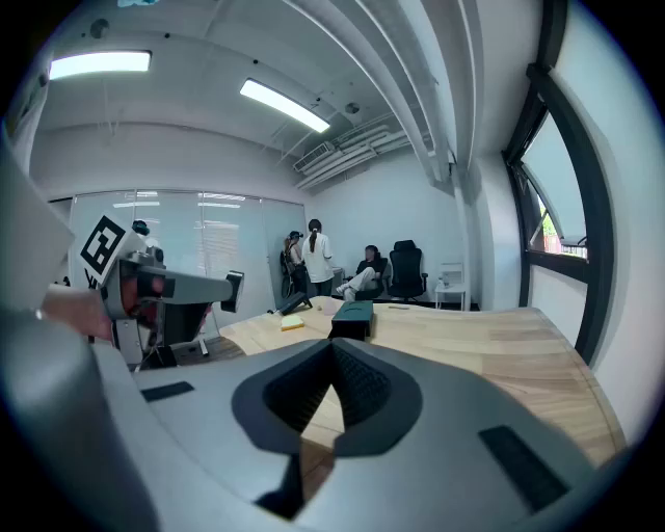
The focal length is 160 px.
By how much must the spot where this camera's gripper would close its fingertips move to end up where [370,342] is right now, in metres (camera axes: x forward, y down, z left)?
(0.416, 0.234, -0.141)

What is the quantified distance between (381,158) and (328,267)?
2.322 meters

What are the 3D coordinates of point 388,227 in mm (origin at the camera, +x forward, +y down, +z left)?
(2718, -643, -990)

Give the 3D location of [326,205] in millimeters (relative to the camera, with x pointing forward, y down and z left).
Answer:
(3525, -1333, 150)

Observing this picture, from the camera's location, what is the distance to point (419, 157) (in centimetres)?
140.7

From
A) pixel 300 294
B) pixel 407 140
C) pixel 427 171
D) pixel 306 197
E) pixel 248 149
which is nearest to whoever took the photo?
pixel 300 294

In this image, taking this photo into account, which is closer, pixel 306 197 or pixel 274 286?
pixel 274 286

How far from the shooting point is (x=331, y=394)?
0.315 metres

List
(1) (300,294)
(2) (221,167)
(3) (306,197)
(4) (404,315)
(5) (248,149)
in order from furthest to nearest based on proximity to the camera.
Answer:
1. (3) (306,197)
2. (5) (248,149)
3. (2) (221,167)
4. (1) (300,294)
5. (4) (404,315)

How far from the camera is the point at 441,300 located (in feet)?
7.492

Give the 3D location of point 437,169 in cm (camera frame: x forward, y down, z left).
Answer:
(185.7, -135.8, -153.3)

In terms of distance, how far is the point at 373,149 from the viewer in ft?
7.478

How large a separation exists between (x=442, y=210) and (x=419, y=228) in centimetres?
46.5

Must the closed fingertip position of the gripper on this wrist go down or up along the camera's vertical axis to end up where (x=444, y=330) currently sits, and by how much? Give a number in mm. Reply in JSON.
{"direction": "down", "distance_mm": 203}

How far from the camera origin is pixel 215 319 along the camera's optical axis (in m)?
2.169

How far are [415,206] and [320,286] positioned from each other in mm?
2032

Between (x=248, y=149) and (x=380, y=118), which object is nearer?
(x=380, y=118)

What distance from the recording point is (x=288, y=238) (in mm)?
3149

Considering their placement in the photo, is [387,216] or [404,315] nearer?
[404,315]

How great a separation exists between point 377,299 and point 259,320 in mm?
2433

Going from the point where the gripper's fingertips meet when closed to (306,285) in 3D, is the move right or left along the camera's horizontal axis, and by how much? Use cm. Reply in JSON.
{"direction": "left", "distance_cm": 51.0}

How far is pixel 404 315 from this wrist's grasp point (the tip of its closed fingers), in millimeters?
720

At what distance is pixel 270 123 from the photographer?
2115mm

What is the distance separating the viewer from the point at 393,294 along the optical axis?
2162mm

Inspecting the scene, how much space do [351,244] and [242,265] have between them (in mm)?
2161

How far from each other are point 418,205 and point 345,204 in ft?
4.849

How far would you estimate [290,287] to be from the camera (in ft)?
9.685
